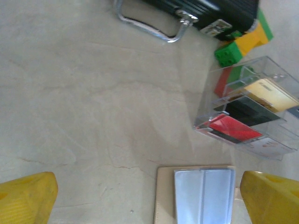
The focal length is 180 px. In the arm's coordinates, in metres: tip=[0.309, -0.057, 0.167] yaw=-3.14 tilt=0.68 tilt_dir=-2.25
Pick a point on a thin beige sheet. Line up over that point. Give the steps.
Thin beige sheet: pixel (164, 196)
Going straight down, the gripper lands at: (92, 147)
Error right in the image: about 0.105 m
Error up in the image: about -0.078 m
Image right, in the arm's axes = (cos(yaw), sin(yaw)) = (cos(-3.14), sin(-3.14)) = (-1.000, -0.002)
Image up, in the arm's axes = (-sin(yaw), cos(yaw)) = (0.002, -1.000)
Move = error right * image right + error up * image up = 0.105 * (-1.000, -0.002) + (-0.078) * (0.002, -1.000) = (-0.105, 0.078) m
New position = tip + move = (0.309, -0.057) + (-0.105, 0.078) = (0.204, 0.021) m
Length of the move = sqrt((-0.105)^2 + 0.078^2) = 0.131 m
Lined up before the move (within 0.02 m)? 0.131 >= 0.02, so no
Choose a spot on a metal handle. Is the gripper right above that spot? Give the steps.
Metal handle: pixel (149, 26)
Going straight down, the gripper lands at: (92, 147)
Error right in the image: about 0.072 m
Error up in the image: about 0.163 m
Image right, in the arm's axes = (cos(yaw), sin(yaw)) = (cos(-3.14), sin(-3.14)) = (-1.000, -0.002)
Image up, in the arm's axes = (-sin(yaw), cos(yaw)) = (0.002, -1.000)
Move = error right * image right + error up * image up = 0.072 * (-1.000, -0.002) + 0.163 * (0.002, -1.000) = (-0.072, -0.163) m
New position = tip + move = (0.309, -0.057) + (-0.072, -0.163) = (0.237, -0.220) m
Length of the move = sqrt((-0.072)^2 + (-0.163)^2) = 0.178 m
Lined up (within 0.02 m)? 0.178 >= 0.02, so no
